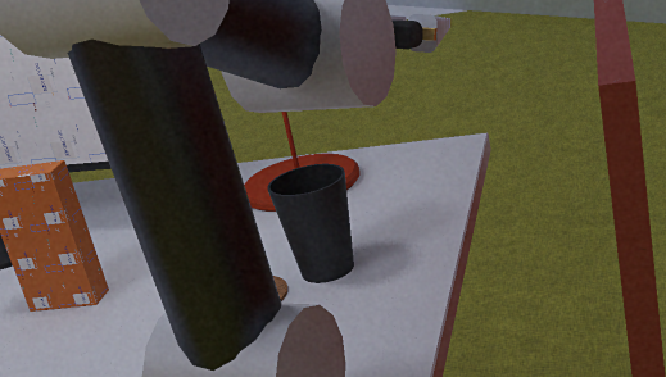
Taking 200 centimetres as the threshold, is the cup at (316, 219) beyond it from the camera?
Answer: no
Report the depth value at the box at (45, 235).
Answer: The box at (45, 235) sits about 118.4 centimetres away.
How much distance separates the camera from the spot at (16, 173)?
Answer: Around 117.0 centimetres.
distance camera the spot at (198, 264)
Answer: Around 70.3 centimetres.
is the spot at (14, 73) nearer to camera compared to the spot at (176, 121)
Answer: no
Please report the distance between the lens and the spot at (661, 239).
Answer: About 267.9 centimetres.
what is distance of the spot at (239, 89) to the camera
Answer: 87.8 centimetres.
